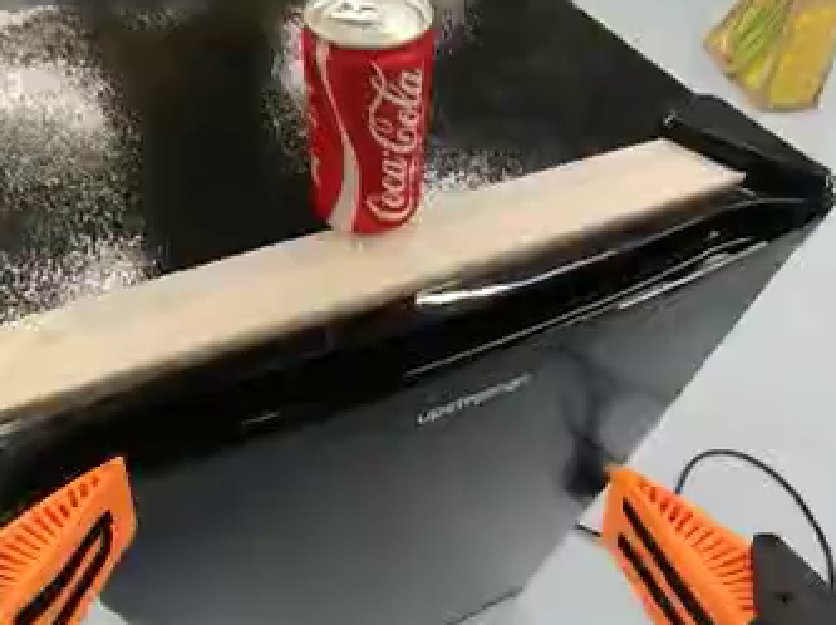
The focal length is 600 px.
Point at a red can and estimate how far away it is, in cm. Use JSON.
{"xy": [372, 124], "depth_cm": 26.1}
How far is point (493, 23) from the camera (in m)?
0.47
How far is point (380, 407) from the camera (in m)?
0.30
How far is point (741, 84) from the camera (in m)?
1.90
